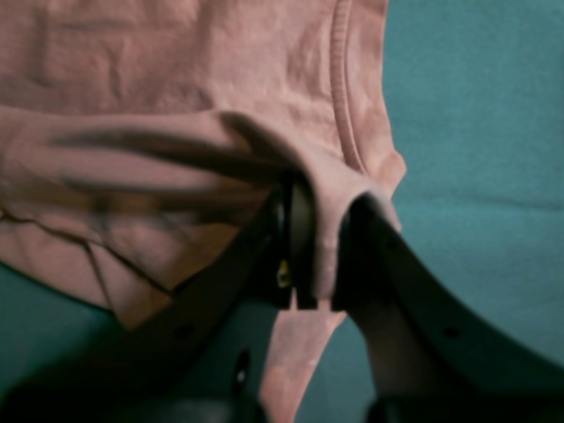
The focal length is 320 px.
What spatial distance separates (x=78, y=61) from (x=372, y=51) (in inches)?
5.85

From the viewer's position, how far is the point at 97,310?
159mm

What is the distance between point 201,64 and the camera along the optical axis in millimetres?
167

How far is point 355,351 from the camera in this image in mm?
166

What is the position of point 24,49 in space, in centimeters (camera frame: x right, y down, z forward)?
(-12.3, -7.8, 16.9)

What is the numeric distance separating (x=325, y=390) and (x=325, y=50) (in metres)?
0.179

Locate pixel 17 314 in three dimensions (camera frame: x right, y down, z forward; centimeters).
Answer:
(-12.5, 4.9, 16.8)

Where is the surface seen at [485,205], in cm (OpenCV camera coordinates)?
(11.3, -0.3, 16.7)

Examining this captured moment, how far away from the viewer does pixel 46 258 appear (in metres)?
0.153

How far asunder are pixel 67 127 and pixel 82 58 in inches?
2.22

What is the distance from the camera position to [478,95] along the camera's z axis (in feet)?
0.554

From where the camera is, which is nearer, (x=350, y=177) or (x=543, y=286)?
(x=350, y=177)

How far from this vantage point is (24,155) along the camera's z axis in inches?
5.41

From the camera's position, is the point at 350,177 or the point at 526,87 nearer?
the point at 350,177

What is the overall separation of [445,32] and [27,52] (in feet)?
0.704

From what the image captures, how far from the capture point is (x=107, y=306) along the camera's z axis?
0.154 m

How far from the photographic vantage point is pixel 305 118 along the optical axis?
0.552 ft

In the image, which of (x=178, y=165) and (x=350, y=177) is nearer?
(x=350, y=177)

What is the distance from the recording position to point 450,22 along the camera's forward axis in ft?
0.557

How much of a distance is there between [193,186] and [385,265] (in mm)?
91

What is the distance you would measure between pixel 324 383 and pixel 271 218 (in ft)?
0.379
